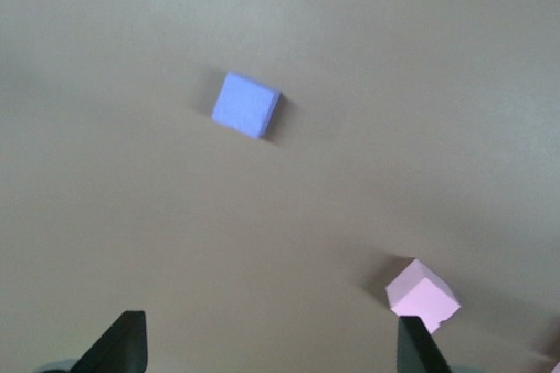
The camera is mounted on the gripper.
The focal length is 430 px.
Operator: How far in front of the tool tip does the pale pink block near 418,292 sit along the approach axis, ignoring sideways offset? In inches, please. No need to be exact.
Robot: 14
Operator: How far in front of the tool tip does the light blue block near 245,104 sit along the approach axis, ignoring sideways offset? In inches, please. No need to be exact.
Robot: 14
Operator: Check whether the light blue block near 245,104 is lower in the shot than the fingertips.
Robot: no
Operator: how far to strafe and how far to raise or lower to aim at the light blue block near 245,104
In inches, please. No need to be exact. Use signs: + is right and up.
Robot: (-2, 5)
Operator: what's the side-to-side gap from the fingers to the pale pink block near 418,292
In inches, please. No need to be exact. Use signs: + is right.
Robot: 6
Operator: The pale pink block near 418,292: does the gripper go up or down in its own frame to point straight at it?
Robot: down
